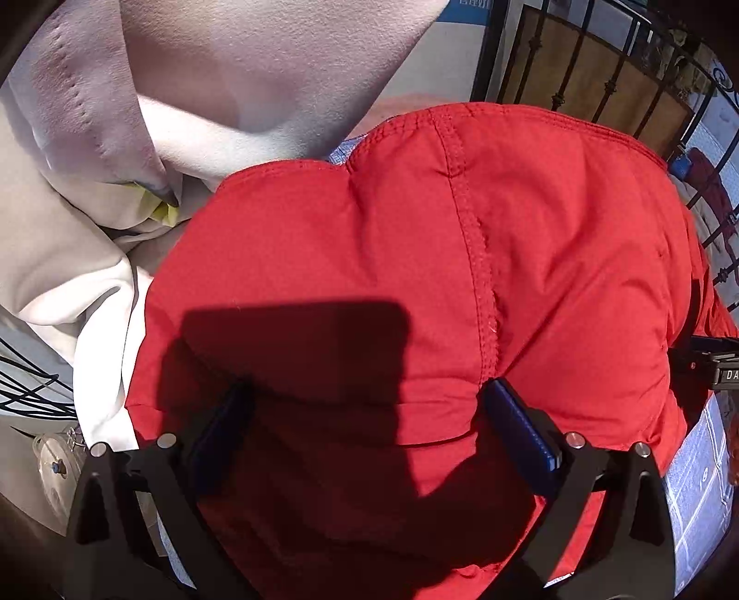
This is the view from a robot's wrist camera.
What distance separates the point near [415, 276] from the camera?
10.4cm

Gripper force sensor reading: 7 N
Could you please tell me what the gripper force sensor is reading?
It reads 7 N.

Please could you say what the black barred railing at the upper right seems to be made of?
It looks like black metal.

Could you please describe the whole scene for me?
A large piece of bright red stitched fabric fills the middle of the view, with the dark gripper jaws in front of it at the bottom. Pale cream and white fabric is bunched at the upper left, and some blue cloth shows at the lower right. A black barred railing stands in the background at the upper right, and strong light casts shadows over the red fabric.

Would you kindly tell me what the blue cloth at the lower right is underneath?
The blue cloth is under the red fabric item.

